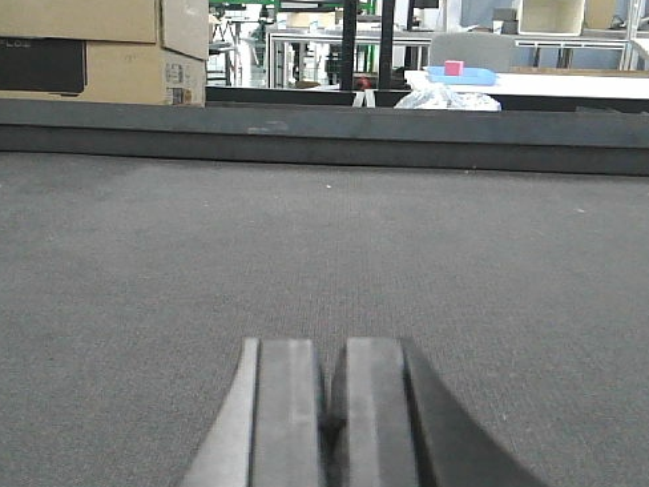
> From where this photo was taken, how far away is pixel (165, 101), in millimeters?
I'd say 941 millimeters.
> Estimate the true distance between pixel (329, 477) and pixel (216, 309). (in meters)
Estimated: 0.433 meters.
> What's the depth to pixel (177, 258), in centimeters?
Its depth is about 60.0 centimeters.
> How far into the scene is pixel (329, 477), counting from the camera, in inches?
Close to 3.3 inches.
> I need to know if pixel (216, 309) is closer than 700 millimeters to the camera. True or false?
true
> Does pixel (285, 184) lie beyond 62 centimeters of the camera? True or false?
true
